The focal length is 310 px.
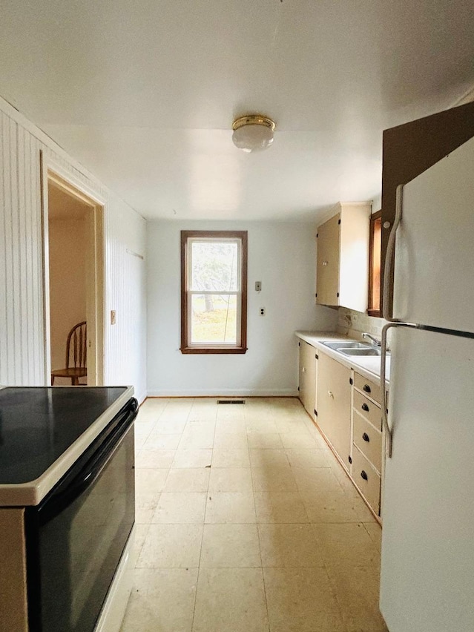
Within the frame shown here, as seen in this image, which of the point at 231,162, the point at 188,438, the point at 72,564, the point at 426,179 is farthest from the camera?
the point at 188,438

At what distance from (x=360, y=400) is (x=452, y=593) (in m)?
1.34

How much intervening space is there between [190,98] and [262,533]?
7.50 ft

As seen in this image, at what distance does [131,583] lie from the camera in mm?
1420

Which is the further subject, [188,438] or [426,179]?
[188,438]

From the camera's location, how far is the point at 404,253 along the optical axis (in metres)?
1.15

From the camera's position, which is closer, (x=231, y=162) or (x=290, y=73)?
(x=290, y=73)

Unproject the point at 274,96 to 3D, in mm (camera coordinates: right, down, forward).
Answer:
(162, -946, 1343)

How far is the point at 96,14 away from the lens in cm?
96

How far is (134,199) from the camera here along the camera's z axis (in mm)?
3086

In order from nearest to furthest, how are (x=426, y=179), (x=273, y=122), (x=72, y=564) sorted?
(x=72, y=564) < (x=426, y=179) < (x=273, y=122)

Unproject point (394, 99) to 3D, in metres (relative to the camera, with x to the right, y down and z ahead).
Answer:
(0.69, -0.95, 1.38)

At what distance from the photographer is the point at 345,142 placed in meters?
1.83

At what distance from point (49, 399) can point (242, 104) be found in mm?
1507

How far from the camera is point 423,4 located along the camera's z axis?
91 cm

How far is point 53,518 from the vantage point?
0.70m

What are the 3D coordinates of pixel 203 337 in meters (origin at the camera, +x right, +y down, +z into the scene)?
(-0.45, 0.30, 4.23)

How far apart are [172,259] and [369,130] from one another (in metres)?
2.86

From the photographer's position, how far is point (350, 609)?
137 centimetres

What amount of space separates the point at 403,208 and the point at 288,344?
3.15 m

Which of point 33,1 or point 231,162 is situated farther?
point 231,162

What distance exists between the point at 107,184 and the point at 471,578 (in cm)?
307

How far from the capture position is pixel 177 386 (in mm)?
4179
